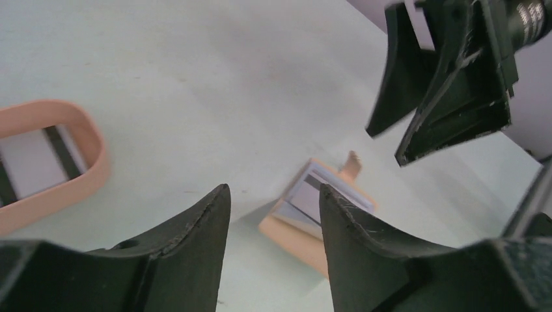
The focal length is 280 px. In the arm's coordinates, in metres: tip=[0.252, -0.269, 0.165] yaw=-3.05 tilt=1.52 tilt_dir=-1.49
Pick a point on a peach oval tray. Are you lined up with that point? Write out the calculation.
Peach oval tray: pixel (25, 117)
Going straight down, the gripper lands at: (232, 268)
Gap right in the picture ≈ -0.215 m
Gap up in the picture ≈ 0.116 m
Picture right, in the arm's axes = (cos(yaw), sin(yaw)) = (cos(-3.05), sin(-3.05)) = (-0.996, -0.091)
Picture up, in the arm's axes = (-sin(yaw), cos(yaw)) = (0.091, -0.996)
Move = gap right * picture right + gap up * picture up = -0.215 * (-0.996, -0.091) + 0.116 * (0.091, -0.996) = (0.225, -0.096) m
Target = tip + move = (0.252, -0.269) + (0.225, -0.096) = (0.477, -0.365) m
Distance to move = sqrt(0.225^2 + (-0.096)^2) = 0.245 m
Lined up (within 0.02 m)? 0.245 >= 0.02, so no
